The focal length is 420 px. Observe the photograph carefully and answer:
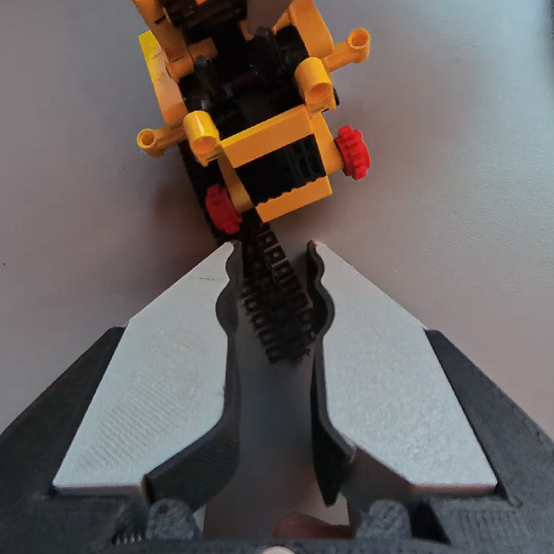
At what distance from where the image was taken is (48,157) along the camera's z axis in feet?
0.590

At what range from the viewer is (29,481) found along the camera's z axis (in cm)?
6.3

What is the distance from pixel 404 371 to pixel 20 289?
151 mm

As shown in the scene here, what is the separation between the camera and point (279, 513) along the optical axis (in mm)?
133

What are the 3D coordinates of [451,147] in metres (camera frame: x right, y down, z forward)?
(0.068, -0.050, 0.161)

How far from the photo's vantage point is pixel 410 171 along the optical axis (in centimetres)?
16.0

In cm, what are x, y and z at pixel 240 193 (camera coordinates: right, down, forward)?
(-1.2, -2.7, 13.7)

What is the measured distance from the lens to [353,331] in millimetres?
94

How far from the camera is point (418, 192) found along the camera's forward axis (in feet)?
0.518

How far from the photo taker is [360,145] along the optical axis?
0.134 meters

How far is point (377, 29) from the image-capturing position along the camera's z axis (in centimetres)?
17.9

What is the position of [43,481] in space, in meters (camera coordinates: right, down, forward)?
(-0.035, 0.031, 0.063)

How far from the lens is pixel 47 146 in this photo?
18.1 cm
